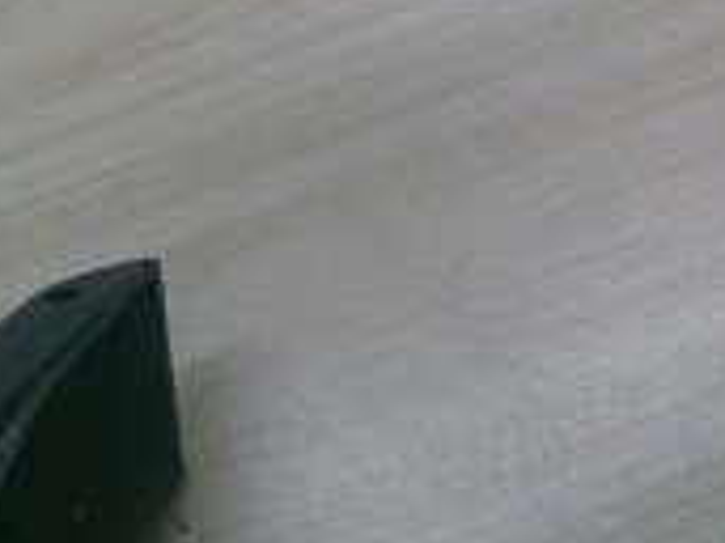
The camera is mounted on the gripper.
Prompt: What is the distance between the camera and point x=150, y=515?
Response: 98 millimeters

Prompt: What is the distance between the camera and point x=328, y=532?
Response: 114 millimeters

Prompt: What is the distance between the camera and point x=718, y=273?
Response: 125 millimeters

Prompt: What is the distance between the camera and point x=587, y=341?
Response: 122 millimeters

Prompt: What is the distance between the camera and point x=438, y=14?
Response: 148 millimeters

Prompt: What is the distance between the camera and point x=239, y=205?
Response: 136 millimeters

